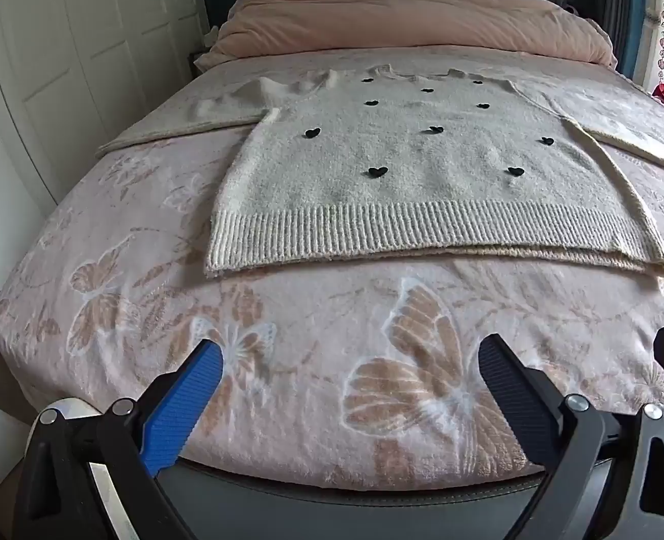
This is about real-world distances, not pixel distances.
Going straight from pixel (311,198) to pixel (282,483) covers 25.0 centimeters.
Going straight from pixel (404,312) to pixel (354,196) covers 13.7 centimeters.
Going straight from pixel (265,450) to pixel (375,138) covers 36.4 centimeters.
